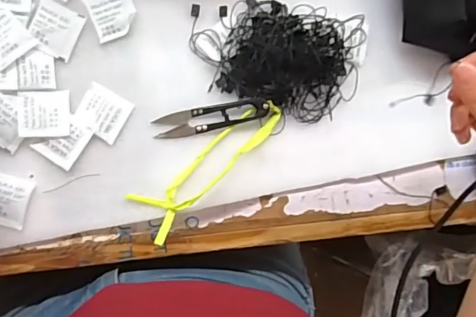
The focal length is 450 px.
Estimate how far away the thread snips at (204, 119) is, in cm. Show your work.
Edges: (155, 125), (268, 103)
Actual size ≈ 10.3 cm
Apparent size = √((268 - 155)² + (125 - 103)²) = 115 px
Depth = focal length × actual size / apparent size = 450 × 10.3 / 115 = 40.3 cm
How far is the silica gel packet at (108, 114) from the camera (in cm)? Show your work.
Edges: (81, 100), (124, 126)
Actual size ≈ 4.4 cm
Apparent size = √((124 - 81)² + (126 - 100)²) = 50 px
Depth = focal length × actual size / apparent size = 450 × 4.4 / 50 = 39.6 cm
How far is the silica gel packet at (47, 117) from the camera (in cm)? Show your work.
Edges: (17, 114), (71, 114)
Actual size ≈ 4.6 cm
Apparent size = 71 - 17 = 54 px
Depth = focal length × actual size / apparent size = 450 × 4.6 / 54 = 38.3 cm
